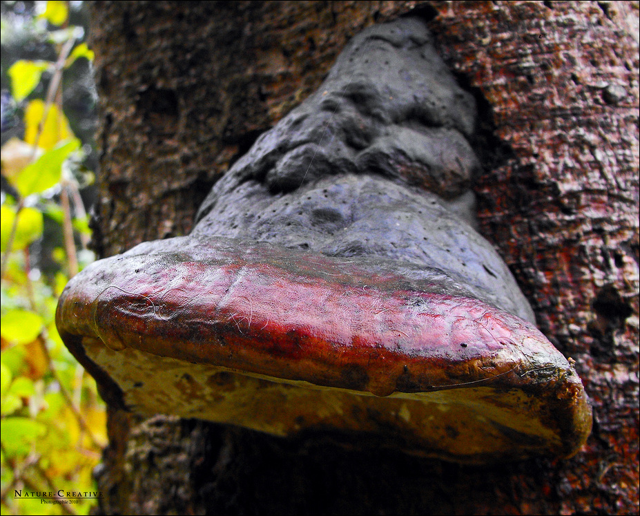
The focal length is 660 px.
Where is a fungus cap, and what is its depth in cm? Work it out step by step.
Position in the image: (321, 347)
Endpoints: (60, 302), (586, 397)
Size in the image = sqrt((586 - 60)**2 + (397 - 302)**2) = 535 px
Actual size ~ 18.2 cm
Depth = focal length * actual size / size in the image = 660 * 18.2 / 535 = 22.5 cm
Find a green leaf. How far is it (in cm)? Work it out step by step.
Position in the image: (45, 169)
Endpoints: (20, 192), (79, 139)
Size in the image = sqrt((79 - 20)**2 + (192 - 139)**2) = 79 px
Actual size ~ 4.7 cm
Depth = focal length * actual size / size in the image = 660 * 4.7 / 79 = 39.3 cm
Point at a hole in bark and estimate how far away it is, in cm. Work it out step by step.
Position in the image: (609, 310)
Endpoints: (608, 331), (611, 285)
Size in the image = sqrt((611 - 608)**2 + (331 - 285)**2) = 46 px
Actual size ~ 2.2 cm
Depth = focal length * actual size / size in the image = 660 * 2.2 / 46 = 31.6 cm
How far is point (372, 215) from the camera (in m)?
0.28
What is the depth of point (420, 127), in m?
0.34
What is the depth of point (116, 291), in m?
0.23
